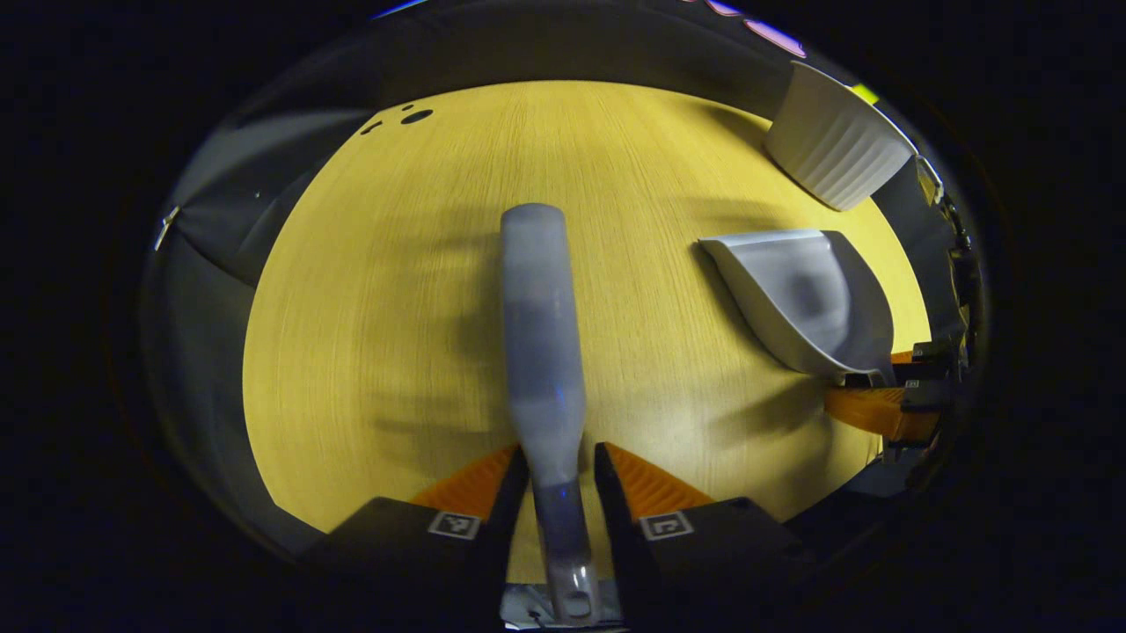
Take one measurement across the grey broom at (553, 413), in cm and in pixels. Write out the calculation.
Actual size ~ 3.2 cm
Edge pixels: (511, 416), (585, 411)
Size in the image = sqrt((585 - 511)**2 + (416 - 411)**2) = 74 px
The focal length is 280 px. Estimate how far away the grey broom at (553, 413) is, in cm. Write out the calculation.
Depth = focal length * actual size / size in the image = 280 * 3.2 / 74 = 12.1 cm
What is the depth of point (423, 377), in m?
0.166
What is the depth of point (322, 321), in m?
0.174
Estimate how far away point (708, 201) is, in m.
0.216
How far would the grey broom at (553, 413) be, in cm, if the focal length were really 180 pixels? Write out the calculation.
Depth = focal length * actual size / size in the image = 180 * 3.2 / 74 = 7.8 cm
